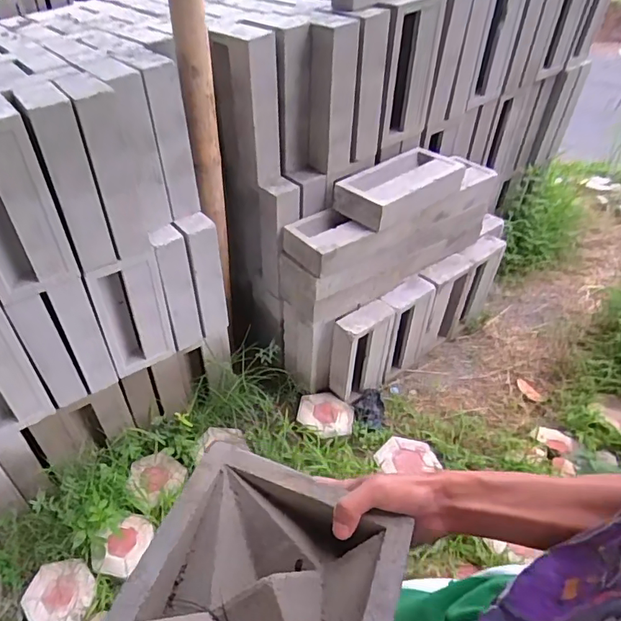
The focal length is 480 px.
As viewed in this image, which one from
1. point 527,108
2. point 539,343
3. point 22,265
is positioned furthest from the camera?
point 527,108

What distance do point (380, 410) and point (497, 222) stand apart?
93.6cm

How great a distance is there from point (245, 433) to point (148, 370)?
41.5 cm

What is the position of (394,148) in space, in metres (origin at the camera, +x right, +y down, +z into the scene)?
(0.267, -0.544, 1.775)

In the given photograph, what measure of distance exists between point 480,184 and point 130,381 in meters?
1.418

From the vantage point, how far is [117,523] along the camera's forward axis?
130.1 centimetres

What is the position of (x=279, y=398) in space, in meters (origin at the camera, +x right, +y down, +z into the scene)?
(-0.122, 0.332, 1.766)

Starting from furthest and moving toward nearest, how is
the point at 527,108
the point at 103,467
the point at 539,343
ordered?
the point at 527,108, the point at 539,343, the point at 103,467

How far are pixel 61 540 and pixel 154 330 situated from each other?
27.20 inches

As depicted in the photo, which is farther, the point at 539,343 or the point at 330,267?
the point at 539,343

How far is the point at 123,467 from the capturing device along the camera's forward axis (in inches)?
56.44

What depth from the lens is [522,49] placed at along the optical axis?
222.3 cm

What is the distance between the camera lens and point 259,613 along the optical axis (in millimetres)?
368

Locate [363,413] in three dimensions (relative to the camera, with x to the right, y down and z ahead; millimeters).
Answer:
(183, 387, 1801)

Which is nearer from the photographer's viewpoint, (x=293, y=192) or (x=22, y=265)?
(x=22, y=265)

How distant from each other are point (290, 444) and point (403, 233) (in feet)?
2.668

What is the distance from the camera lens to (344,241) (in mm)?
1531

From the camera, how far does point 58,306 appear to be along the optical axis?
1160 mm

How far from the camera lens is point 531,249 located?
8.376 feet

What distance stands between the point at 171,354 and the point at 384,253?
2.533ft

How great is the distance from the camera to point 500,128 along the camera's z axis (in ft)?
7.430

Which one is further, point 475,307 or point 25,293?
point 475,307

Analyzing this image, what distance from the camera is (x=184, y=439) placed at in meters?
1.580
